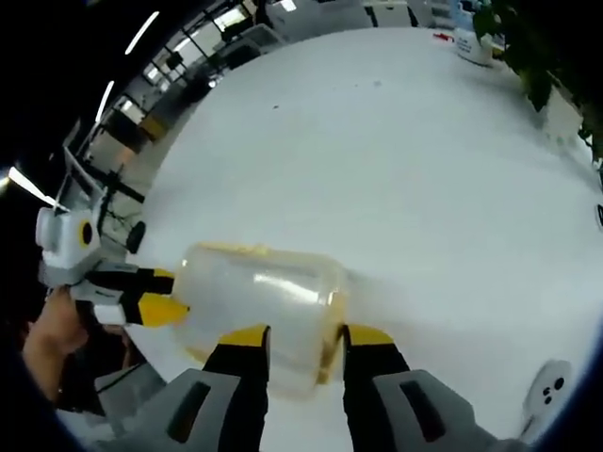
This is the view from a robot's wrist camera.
Question: How far from the camera would you say the spot at pixel (399,166) is?
a: 21.0 cm
b: 9.9 cm
Answer: a

Question: What distance is the spot at pixel (213,177) from the camera at?
a: 35.2 cm
b: 19.0 cm
Answer: a

Question: Given the spot at pixel (173,97) and the spot at pixel (419,321), return the one closer to the camera.
a: the spot at pixel (419,321)
b: the spot at pixel (173,97)
Answer: a

Question: Am I right that the spot at pixel (286,115) is closer to the camera than the spot at pixel (142,155), or not?
a: Yes
b: No
Answer: a

Question: What is the depth value of the spot at pixel (318,84)?
a: 105.8 cm
b: 60.4 cm
c: 185.3 cm
d: 34.5 cm
Answer: d

